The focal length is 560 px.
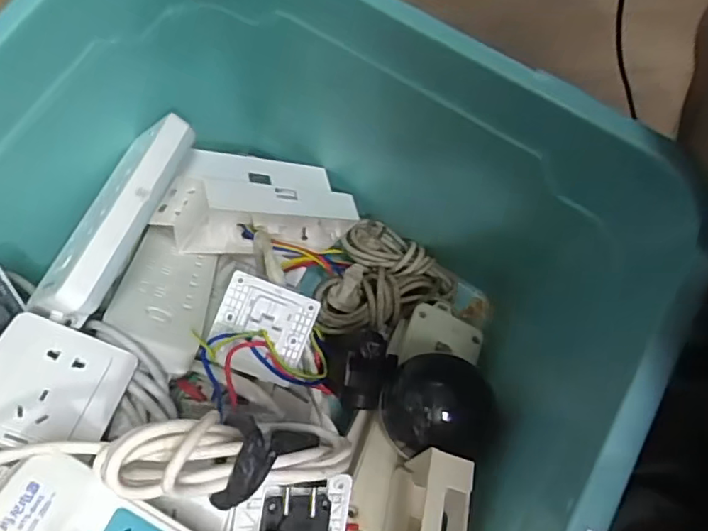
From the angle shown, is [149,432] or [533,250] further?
[533,250]

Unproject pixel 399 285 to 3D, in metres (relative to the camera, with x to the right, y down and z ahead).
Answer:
(0.047, 0.021, 0.588)

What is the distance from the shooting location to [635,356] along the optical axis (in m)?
0.409

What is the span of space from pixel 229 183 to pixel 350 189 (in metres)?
0.158

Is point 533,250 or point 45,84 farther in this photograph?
point 533,250

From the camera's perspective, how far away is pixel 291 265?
61.3cm

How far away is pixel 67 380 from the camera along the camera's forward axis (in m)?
0.366

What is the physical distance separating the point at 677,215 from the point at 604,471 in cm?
16.0

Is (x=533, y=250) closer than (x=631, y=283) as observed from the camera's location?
No

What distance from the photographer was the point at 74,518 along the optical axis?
11.84 inches

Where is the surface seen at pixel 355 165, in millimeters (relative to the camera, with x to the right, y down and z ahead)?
(2, -107, 601)

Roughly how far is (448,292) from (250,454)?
36.0cm

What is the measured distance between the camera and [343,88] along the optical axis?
50.8 centimetres

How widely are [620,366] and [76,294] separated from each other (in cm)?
39.7

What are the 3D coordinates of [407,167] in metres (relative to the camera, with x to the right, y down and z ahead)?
(0.053, -0.098, 0.558)

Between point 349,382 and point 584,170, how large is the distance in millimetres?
253

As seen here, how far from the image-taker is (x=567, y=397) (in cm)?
48.2

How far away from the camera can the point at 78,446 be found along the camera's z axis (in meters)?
0.308

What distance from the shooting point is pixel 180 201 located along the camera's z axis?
0.532 meters

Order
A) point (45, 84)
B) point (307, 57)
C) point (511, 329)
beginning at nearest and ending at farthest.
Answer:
point (45, 84) → point (307, 57) → point (511, 329)

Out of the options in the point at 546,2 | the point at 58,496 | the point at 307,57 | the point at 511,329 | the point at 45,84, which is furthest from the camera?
the point at 546,2

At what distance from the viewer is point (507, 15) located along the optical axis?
756 millimetres

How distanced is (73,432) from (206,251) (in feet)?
0.832
